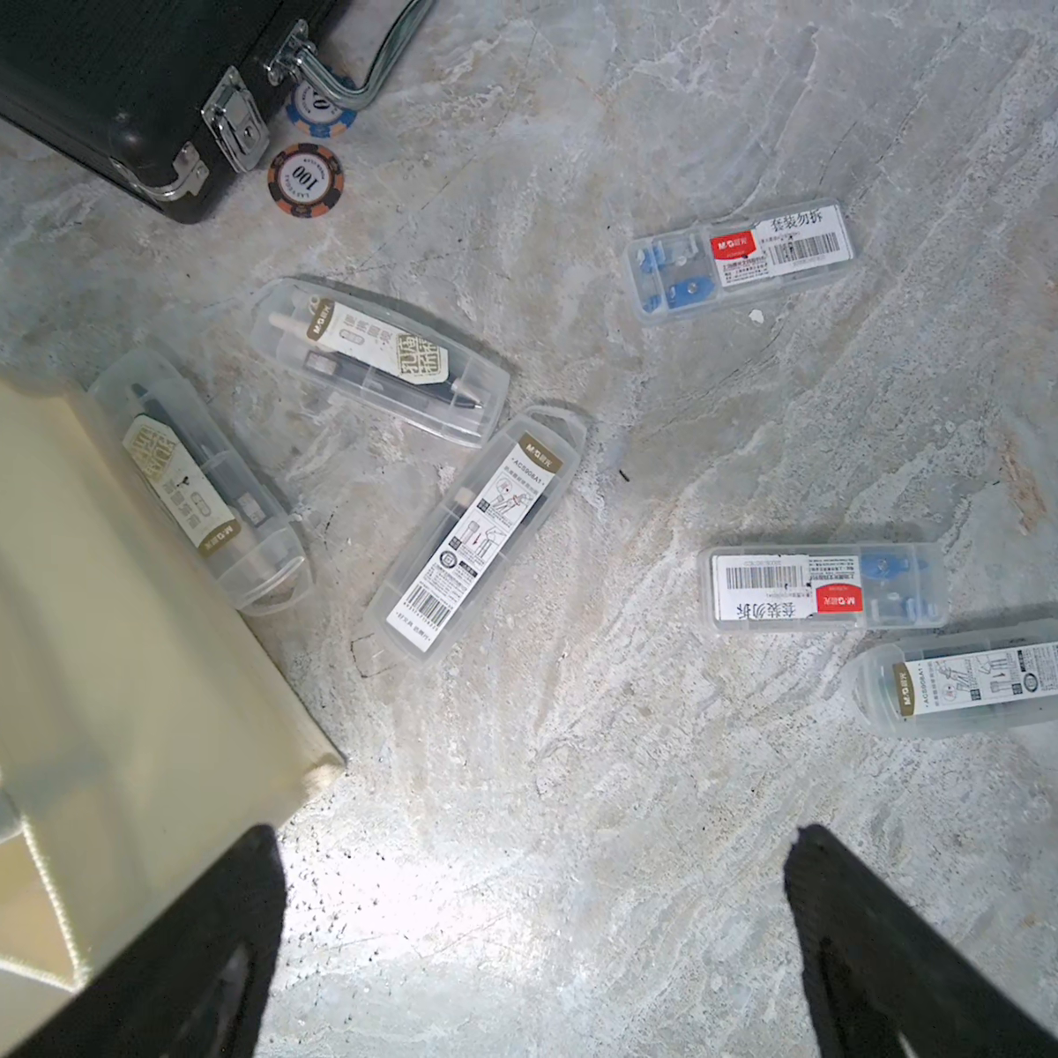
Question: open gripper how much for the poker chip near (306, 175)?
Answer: 4.1 cm

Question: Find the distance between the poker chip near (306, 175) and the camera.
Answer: 33.0 cm

